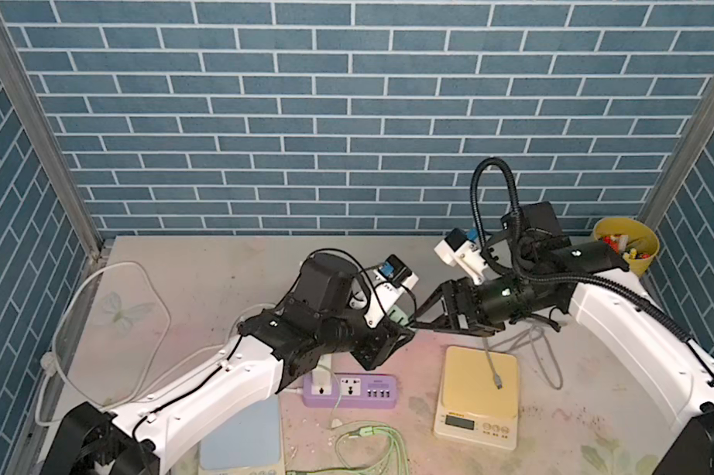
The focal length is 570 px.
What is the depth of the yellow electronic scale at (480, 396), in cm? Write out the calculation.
Edge pixels: (440, 391), (519, 401)
Physical size ≈ 13.2 cm
Apparent size = √((519 − 440)² + (401 − 391)²) = 80 px
Depth = focal length × physical size / apparent size = 570 × 13.2 / 80 = 94.0 cm
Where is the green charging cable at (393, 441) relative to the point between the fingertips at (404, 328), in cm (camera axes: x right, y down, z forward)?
-0.8, 19.1, 9.6
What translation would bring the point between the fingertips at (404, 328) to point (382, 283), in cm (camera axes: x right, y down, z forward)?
-4.0, -6.4, -11.1
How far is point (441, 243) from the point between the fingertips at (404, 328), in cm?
13.6
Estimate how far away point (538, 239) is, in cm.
68.5
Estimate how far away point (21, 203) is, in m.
1.008
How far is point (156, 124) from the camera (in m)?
1.047
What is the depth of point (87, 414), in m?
0.475
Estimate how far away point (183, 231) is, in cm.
121.7
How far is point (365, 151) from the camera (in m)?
1.091
